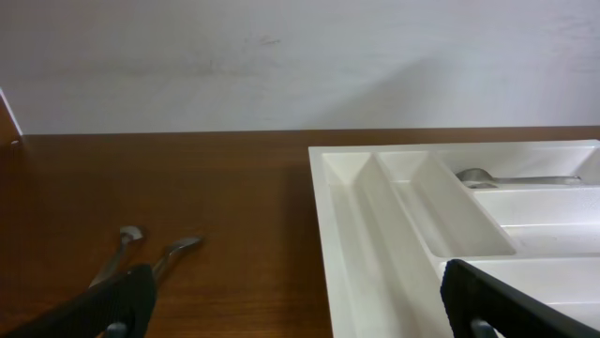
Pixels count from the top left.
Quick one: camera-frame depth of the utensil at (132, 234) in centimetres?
Around 35.2 cm
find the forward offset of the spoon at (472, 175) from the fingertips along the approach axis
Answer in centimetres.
Around 32.1 cm
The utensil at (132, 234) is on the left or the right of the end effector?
Left
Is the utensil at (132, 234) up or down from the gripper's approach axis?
Down
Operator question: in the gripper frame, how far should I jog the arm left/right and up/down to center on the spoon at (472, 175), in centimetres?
24.8 cm right / 12.8 cm down
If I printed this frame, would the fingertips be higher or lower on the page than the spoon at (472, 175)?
Lower
